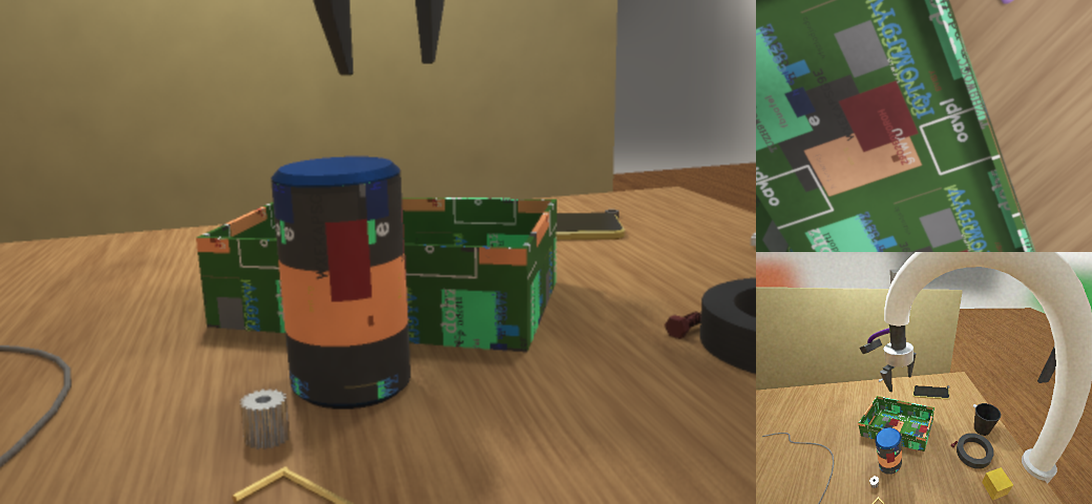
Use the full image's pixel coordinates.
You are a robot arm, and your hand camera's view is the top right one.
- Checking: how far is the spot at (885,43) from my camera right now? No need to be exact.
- 25 centimeters.
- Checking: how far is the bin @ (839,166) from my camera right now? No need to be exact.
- 27 centimeters.
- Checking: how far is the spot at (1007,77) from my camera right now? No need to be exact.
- 26 centimeters.
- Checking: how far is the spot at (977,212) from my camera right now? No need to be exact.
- 28 centimeters.
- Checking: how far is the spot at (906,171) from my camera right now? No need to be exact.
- 27 centimeters.
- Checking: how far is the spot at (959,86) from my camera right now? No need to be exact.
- 26 centimeters.
